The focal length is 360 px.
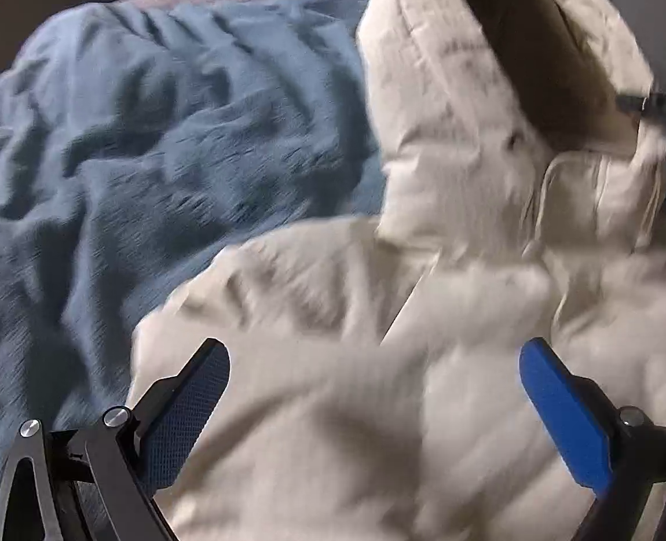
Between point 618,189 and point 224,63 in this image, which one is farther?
point 224,63

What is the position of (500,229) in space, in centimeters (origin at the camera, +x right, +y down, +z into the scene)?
(10.3, -2.5, 20.4)

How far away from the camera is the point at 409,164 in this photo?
0.681ft

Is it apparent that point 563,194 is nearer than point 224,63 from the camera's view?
Yes

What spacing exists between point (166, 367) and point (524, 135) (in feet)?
0.77

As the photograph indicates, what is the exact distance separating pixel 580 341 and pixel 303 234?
7.43 inches

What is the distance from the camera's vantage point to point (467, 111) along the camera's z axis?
0.19 m

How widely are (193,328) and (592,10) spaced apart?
0.35m

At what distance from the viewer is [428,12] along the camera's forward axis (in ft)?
0.58

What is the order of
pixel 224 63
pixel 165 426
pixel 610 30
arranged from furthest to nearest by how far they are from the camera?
1. pixel 224 63
2. pixel 610 30
3. pixel 165 426

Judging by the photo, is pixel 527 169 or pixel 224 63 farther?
pixel 224 63

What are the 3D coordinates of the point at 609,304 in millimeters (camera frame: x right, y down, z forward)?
(201, 30, 205)

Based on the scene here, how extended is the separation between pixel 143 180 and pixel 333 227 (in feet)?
0.51

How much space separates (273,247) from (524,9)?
0.930 ft

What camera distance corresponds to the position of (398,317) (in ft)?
0.60

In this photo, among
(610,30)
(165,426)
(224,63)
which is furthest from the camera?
(224,63)

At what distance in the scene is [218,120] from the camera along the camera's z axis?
0.904ft

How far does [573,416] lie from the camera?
0.07m

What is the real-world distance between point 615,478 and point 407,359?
0.13 meters

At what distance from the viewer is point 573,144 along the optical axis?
0.20 m

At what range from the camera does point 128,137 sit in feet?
0.88

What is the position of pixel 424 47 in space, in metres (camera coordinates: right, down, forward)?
(0.053, -0.137, 0.184)

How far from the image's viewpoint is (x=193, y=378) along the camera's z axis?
91 millimetres
